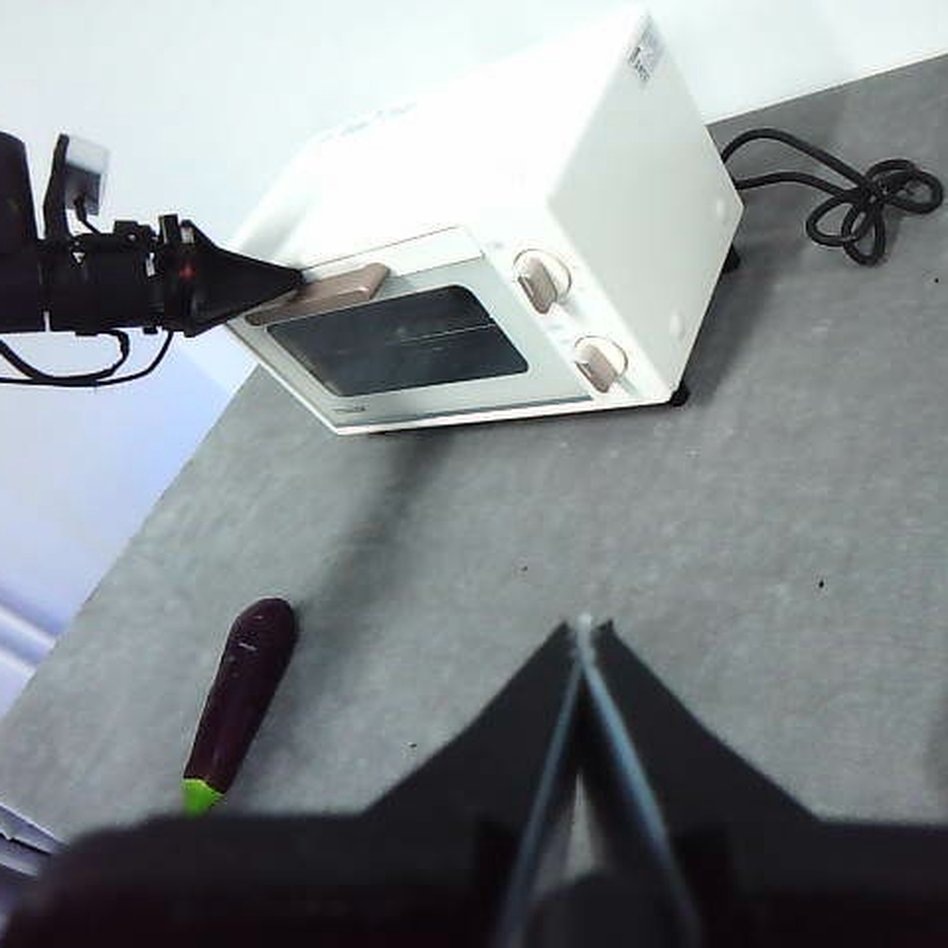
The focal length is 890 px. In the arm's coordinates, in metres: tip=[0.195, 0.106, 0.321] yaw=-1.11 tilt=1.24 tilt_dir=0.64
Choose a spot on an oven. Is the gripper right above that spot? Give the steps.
Oven: at (516, 237)
Going straight down, the gripper lands: below the picture
Gap right in the picture ≈ -0.105 m
Gap up in the picture ≈ 0.400 m
Picture right, in the arm's axes = (cos(yaw), sin(yaw)) = (cos(-1.11), sin(-1.11)) = (0.445, -0.896)
Picture up, in the arm's axes = (-sin(yaw), cos(yaw)) = (0.896, 0.445)
Move = gap right × picture right + gap up × picture up = -0.105 × (0.445, -0.896) + 0.400 × (0.896, 0.445) = (0.312, 0.272) m
New position = tip + move = (0.195, 0.106) + (0.312, 0.272) = (0.507, 0.378) m
Length of the move = √(0.312² + 0.272²) = 0.414 m
Lined up (within 0.02 m)? 0.414 ≥ 0.02, so no
